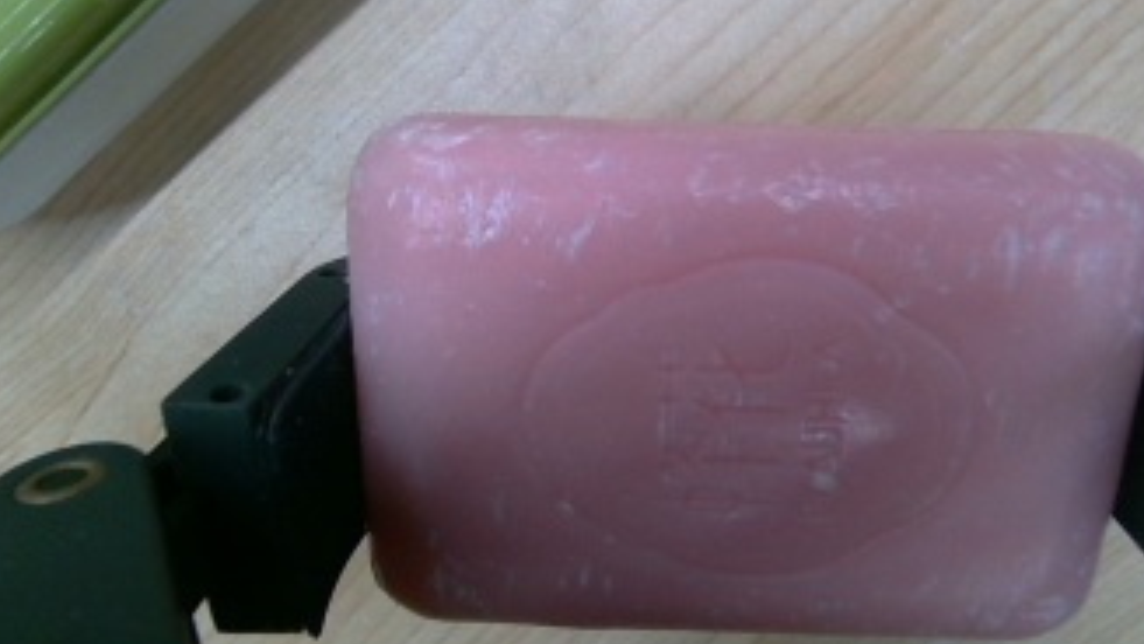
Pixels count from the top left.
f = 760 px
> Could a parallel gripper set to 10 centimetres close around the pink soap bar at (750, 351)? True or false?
true
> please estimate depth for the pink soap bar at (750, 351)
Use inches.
2.7 inches from the camera.
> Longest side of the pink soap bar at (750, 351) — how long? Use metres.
Maybe 0.076 metres.
